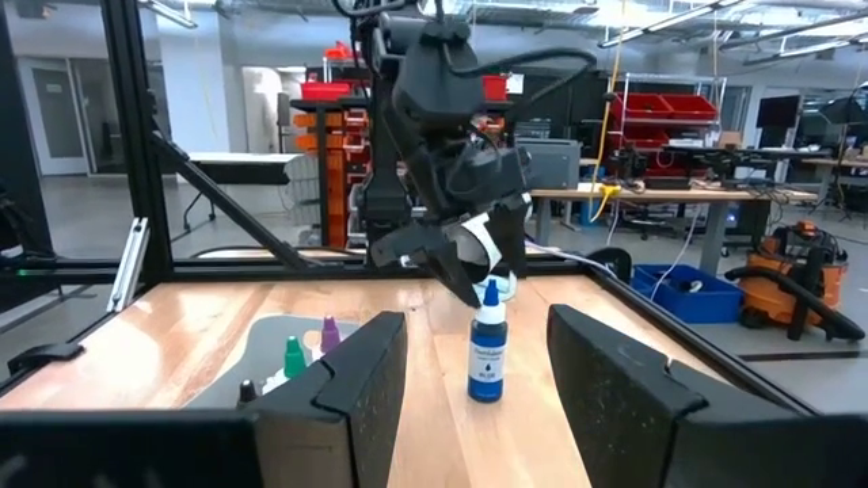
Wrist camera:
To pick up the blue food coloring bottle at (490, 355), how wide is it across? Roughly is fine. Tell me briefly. Close to 31 mm.
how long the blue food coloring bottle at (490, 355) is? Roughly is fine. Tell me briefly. around 117 mm
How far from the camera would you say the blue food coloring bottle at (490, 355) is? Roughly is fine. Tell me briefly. Around 389 mm.
